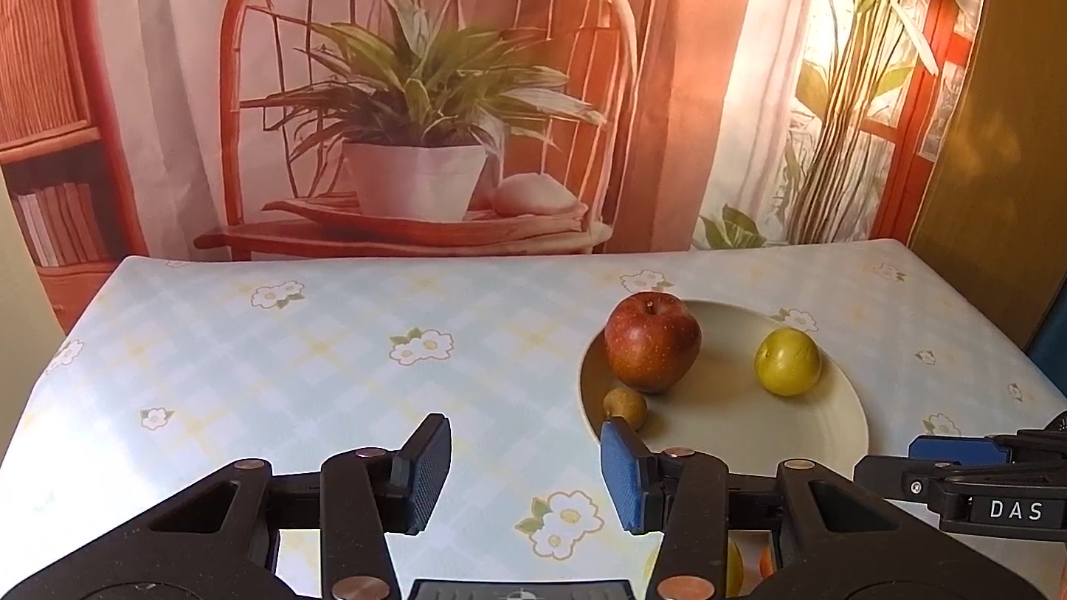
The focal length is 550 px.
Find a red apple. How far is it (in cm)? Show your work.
Location: (650, 332)
Opposite edges: (621, 301), (679, 379)
Size in the image = sqrt((679 - 621)**2 + (379 - 301)**2) = 97 px
True size ~ 6.1 cm
Distance = focal length * true size / size in the image = 550 * 6.1 / 97 = 34.6 cm
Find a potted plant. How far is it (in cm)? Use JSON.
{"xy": [416, 105], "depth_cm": 49.9}
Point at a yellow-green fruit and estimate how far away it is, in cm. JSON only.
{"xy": [789, 362], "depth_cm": 33.4}
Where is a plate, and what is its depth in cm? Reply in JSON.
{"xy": [719, 412], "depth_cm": 34.2}
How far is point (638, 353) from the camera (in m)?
0.32
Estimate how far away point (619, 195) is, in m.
0.60
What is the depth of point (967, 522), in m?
0.14
